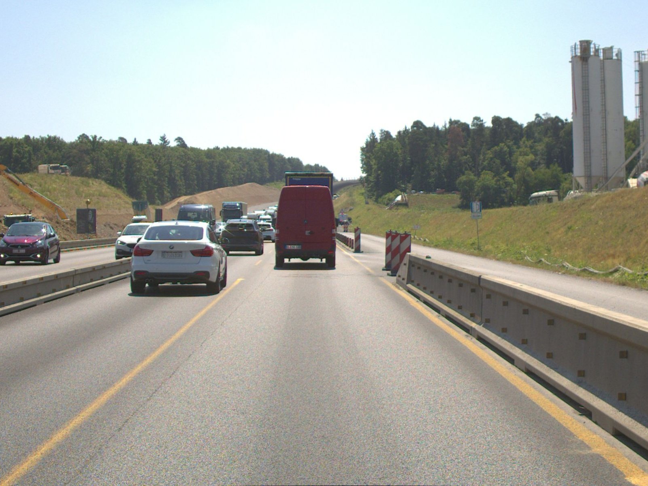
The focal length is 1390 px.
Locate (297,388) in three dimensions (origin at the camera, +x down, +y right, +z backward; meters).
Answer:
(1.30, -0.24, -12.48)

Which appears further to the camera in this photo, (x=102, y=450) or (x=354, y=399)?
(x=354, y=399)

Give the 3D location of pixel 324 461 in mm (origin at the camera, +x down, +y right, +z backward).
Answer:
(1366, 4, -8719)

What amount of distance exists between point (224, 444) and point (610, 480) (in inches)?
106

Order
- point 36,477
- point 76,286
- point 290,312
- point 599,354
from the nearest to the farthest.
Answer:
point 36,477
point 599,354
point 290,312
point 76,286

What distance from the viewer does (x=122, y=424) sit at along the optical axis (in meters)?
10.3

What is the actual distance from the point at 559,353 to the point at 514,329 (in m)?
2.56

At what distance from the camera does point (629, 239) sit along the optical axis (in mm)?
54169

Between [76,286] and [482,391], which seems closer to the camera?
[482,391]

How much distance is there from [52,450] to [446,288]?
1611 cm

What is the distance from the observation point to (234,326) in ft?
63.8

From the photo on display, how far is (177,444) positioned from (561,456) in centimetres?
259

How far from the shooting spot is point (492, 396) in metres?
12.1

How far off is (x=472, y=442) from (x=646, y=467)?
1.36 meters

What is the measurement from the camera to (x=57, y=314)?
22.0m

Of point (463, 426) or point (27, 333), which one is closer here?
point (463, 426)

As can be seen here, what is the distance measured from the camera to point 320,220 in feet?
143

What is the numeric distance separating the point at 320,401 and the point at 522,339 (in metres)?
4.43

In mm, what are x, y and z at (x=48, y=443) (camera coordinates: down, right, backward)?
(1364, -1887, -9542)

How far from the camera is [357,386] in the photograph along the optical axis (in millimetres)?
12677

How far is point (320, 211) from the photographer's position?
143 ft

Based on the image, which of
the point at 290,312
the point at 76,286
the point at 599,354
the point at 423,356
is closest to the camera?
the point at 599,354

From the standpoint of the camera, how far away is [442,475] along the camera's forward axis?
27.0ft
